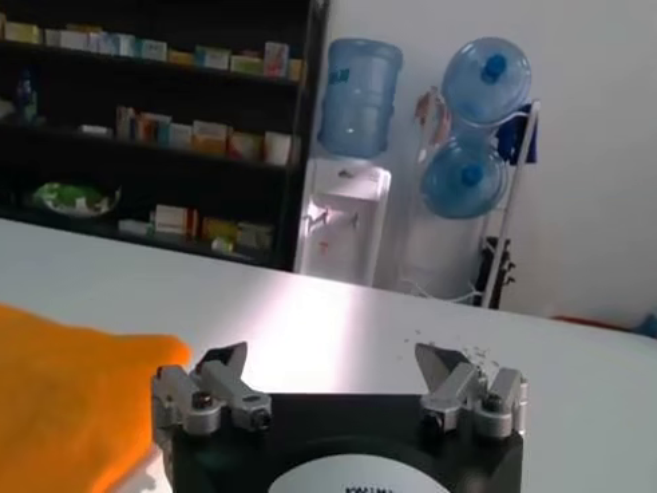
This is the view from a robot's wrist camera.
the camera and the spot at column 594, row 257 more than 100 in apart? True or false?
false
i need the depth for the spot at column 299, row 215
161.1 cm
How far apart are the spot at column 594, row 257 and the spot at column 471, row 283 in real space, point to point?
52.5 cm
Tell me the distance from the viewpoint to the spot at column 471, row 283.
192.5 cm
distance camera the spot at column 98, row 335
35.3 cm
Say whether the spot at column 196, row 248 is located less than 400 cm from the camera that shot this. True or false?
true
